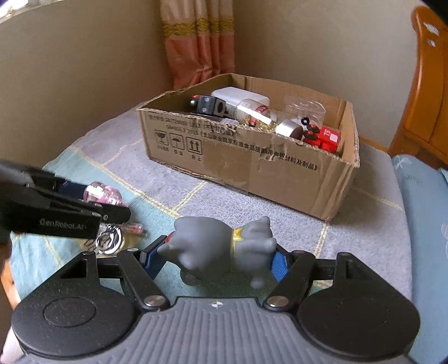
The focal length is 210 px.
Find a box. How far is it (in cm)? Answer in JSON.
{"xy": [287, 171], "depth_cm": 18.6}
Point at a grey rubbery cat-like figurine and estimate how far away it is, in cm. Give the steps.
Pixel: (204, 247)
Endpoints: (157, 253), (274, 252)
Apparent size = √((274 − 157)² + (253 − 252)²) = 117 px
Actual size ≈ 6.6 cm
Distance from the camera = focal length × actual size ÷ apparent size = 210 × 6.6 ÷ 117 = 11.8 cm
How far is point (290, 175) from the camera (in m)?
0.187
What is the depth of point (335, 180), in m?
0.163
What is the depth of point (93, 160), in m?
0.290
